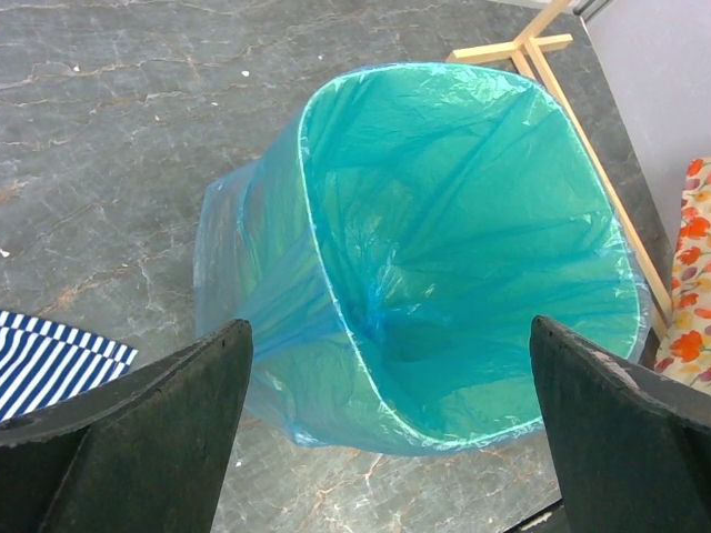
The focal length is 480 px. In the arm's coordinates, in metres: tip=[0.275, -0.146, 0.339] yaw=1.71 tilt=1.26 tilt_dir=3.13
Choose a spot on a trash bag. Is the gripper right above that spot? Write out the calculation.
Trash bag: at (416, 228)
Spot straight below the gripper: (288, 376)
Gap right in the picture ≈ 0.134 m
Gap up in the picture ≈ 0.155 m
Picture right, in the arm's axes = (cos(yaw), sin(yaw)) = (cos(1.71), sin(1.71)) = (-0.139, 0.990)
Picture up, in the arm's axes = (-sin(yaw), cos(yaw)) = (-0.990, -0.139)
Move = gap right × picture right + gap up × picture up = 0.134 × (-0.139, 0.990) + 0.155 × (-0.990, -0.139) = (-0.172, 0.111) m
Target = tip + move = (0.275, -0.146) + (-0.172, 0.111) = (0.103, -0.035) m
Distance to move = √((-0.172)² + 0.111²) = 0.205 m
Lined up (within 0.02 m)? 0.205 ≥ 0.02, so no
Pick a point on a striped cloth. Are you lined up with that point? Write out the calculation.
Striped cloth: at (6, 361)
Spot straight below the gripper: (288, 376)
Gap right in the picture ≈ -0.171 m
Gap up in the picture ≈ 0.024 m
Picture right, in the arm's axes = (cos(yaw), sin(yaw)) = (cos(1.71), sin(1.71)) = (-0.139, 0.990)
Picture up, in the arm's axes = (-sin(yaw), cos(yaw)) = (-0.990, -0.139)
Move = gap right × picture right + gap up × picture up = -0.171 × (-0.139, 0.990) + 0.024 × (-0.990, -0.139) = (0.000, -0.173) m
Target = tip + move = (0.275, -0.146) + (0.000, -0.173) = (0.275, -0.319) m
Distance to move = √(0.000² + (-0.173)²) = 0.173 m
Lined up (within 0.02 m)? 0.173 ≥ 0.02, so no
